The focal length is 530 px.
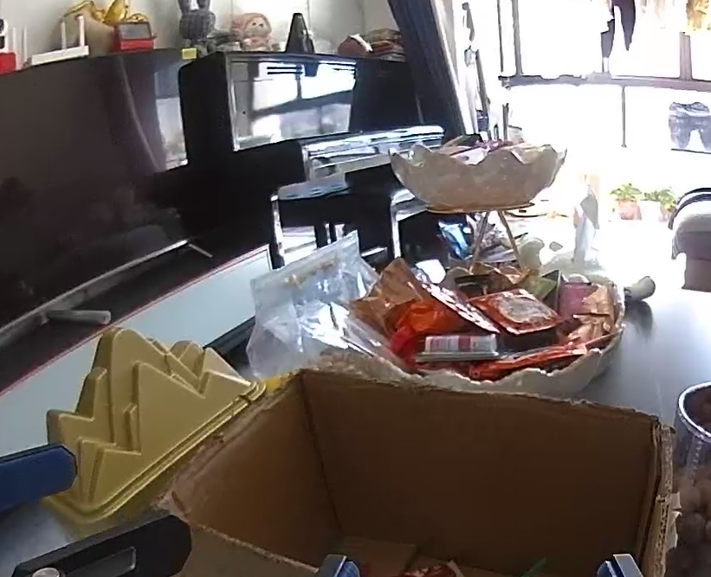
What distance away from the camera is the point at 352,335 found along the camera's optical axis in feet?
1.68

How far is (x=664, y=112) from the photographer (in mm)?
3434

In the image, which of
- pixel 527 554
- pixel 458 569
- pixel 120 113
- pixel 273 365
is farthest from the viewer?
pixel 120 113

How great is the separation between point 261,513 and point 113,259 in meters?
1.59

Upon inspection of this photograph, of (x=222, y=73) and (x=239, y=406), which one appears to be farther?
(x=222, y=73)

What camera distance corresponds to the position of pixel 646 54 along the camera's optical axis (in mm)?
3317

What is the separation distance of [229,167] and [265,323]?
139.4 centimetres

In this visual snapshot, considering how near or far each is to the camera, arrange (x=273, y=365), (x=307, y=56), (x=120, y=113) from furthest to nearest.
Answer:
(x=307, y=56) > (x=120, y=113) > (x=273, y=365)

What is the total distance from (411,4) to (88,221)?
75.22 inches

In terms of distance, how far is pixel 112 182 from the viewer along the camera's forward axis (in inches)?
65.85

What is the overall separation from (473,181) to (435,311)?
0.450ft

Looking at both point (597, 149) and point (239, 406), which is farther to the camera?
point (597, 149)

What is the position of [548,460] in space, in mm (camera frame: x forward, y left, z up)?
(274, -108, -95)

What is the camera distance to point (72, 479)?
17.9cm

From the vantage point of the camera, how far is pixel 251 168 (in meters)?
1.77

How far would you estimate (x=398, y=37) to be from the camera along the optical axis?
8.751ft

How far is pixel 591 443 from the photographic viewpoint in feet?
0.84

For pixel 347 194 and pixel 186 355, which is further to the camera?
pixel 347 194

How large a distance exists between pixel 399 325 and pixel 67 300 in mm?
1345

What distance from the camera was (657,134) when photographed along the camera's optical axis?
350.9 cm

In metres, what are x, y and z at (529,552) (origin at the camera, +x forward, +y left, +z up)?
(0.301, -0.110, -0.170)

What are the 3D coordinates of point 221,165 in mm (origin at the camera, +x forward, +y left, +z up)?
(1838, 485, 449)

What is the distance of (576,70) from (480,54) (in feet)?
2.42
